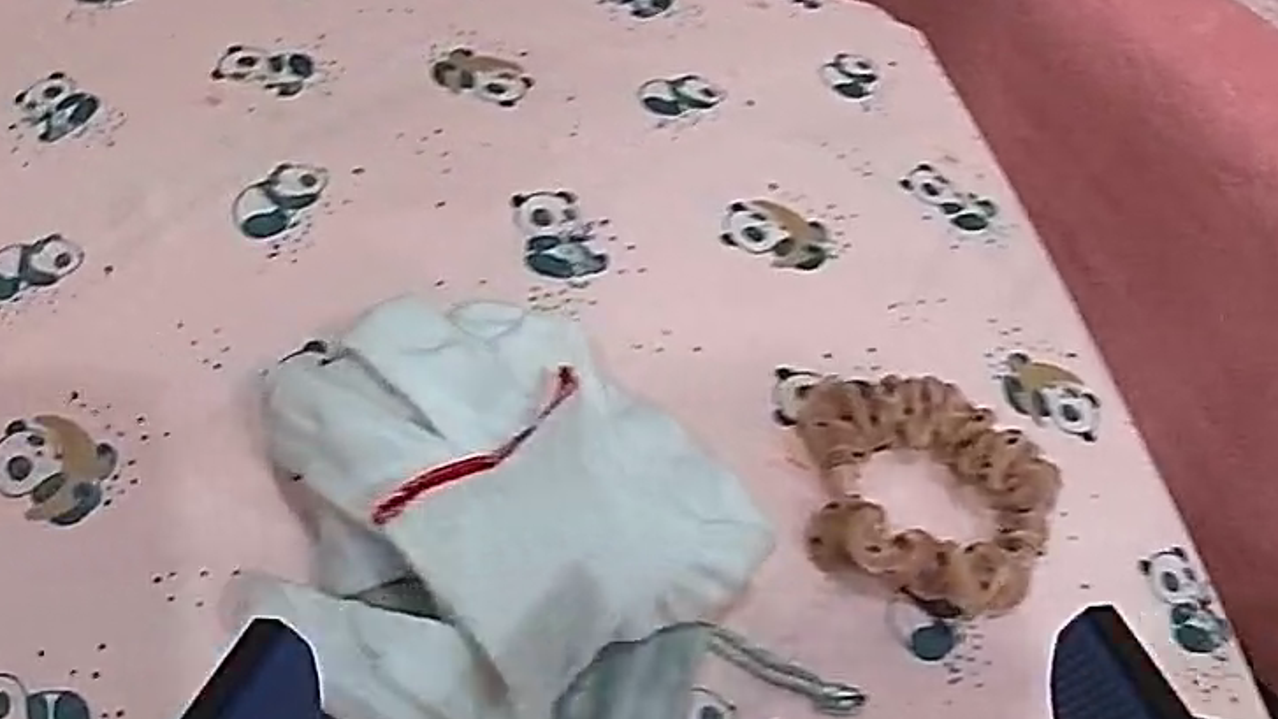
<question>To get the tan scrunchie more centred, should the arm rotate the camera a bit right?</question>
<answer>yes</answer>
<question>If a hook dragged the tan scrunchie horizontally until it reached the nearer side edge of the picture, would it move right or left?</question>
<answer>right</answer>
